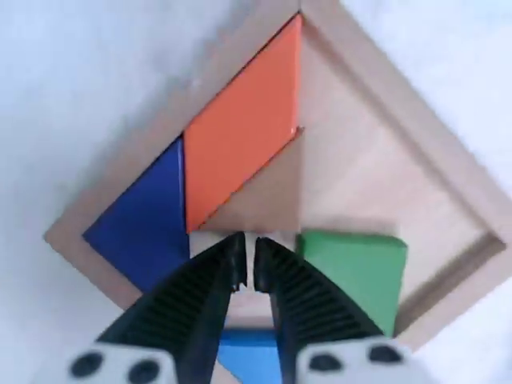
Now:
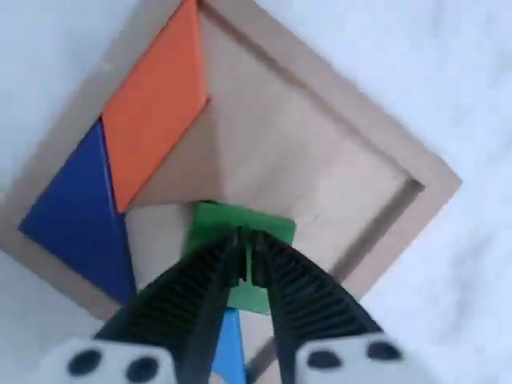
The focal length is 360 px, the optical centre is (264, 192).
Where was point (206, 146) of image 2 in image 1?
[288, 176]
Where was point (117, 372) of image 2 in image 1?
on the gripper
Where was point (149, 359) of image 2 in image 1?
on the gripper
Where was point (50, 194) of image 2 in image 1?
[120, 207]
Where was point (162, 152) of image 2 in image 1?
[242, 177]
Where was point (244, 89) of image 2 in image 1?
[337, 120]
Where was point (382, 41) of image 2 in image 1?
[492, 86]
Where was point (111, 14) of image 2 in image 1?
[208, 23]
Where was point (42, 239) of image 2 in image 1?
[105, 251]
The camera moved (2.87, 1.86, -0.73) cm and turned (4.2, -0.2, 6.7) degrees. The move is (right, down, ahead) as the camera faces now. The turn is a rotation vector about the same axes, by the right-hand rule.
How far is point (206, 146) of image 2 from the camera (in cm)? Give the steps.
In image 1: (288, 176)
Lens distortion: small
Without the rotation = (288, 176) rotated by (-4.2, 0.2, -6.7) degrees = (289, 200)
Parallax in x = 289 − 206 = 83 px
Pixels from centre = 289 − 264 = 25 px
Depth = (focal length × move right − pixels from centre × move ahead) ÷ parallax = (360 × 2.87 − 25 × (-0.73)) ÷ 83 = (1033.2 − (-18.25)) ÷ 83 = 1051.45 ÷ 83 = 12.7 cm
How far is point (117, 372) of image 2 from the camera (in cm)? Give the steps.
In image 1: it moves with the camera, so can't triangulate
Depth ≈ 7.1 cm
